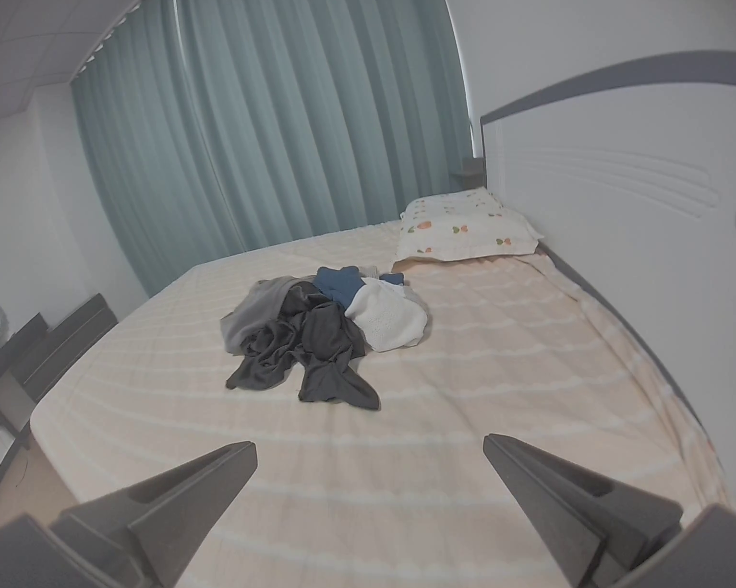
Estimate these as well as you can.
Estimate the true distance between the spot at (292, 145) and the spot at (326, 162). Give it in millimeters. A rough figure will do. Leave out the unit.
250
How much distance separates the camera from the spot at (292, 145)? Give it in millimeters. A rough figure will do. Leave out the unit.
1437
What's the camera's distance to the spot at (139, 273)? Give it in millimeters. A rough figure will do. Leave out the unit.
2102
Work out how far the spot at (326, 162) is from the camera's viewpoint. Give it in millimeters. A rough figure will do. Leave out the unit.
1478
